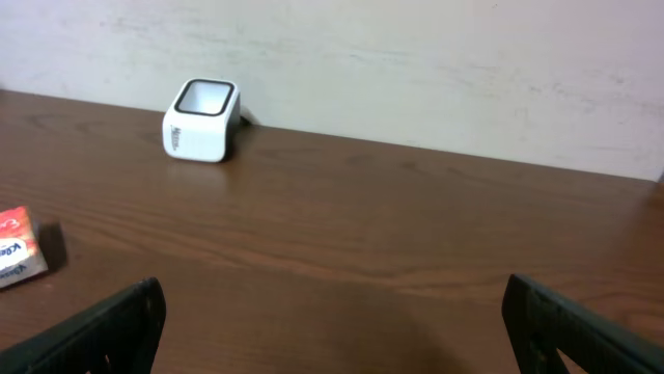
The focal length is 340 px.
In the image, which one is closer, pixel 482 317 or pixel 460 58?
pixel 482 317

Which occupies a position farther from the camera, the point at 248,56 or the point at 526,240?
the point at 248,56

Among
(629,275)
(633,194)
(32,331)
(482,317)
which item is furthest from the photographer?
(633,194)

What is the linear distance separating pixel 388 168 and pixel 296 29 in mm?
264

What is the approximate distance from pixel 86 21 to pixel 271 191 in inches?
17.78

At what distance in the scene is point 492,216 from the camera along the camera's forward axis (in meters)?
0.446

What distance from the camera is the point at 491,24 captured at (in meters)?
0.505

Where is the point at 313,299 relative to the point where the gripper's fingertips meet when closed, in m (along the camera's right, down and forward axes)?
(-0.013, 0.067, 0.205)

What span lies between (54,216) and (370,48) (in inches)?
18.64

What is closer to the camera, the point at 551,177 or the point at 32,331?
the point at 32,331

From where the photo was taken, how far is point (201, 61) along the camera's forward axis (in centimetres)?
57.1

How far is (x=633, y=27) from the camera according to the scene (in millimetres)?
495

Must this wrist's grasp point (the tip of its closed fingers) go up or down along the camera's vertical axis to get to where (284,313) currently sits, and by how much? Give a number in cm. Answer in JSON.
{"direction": "down", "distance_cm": 7.3}

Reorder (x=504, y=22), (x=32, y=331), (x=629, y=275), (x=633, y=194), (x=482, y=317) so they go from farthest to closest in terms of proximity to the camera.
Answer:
(x=633, y=194) > (x=504, y=22) > (x=629, y=275) > (x=482, y=317) > (x=32, y=331)

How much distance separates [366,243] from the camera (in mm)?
371

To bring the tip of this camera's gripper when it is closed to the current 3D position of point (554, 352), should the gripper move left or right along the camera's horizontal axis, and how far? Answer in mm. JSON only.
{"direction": "right", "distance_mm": 56}

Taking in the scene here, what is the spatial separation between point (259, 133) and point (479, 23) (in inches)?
15.40

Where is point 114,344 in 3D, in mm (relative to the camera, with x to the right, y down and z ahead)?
(-46, 34, 72)

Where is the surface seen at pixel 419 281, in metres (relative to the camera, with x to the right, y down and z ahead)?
(0.089, 0.094, 0.332)

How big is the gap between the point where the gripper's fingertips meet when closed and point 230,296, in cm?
22.4

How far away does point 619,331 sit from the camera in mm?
63

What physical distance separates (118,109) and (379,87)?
0.473 meters

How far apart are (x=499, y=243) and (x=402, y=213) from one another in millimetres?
118

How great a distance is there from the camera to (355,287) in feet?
1.038

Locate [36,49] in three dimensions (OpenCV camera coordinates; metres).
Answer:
(-0.516, -0.240, 0.590)

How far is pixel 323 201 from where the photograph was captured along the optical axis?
43.4 centimetres

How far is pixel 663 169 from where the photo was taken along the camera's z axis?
59.3cm
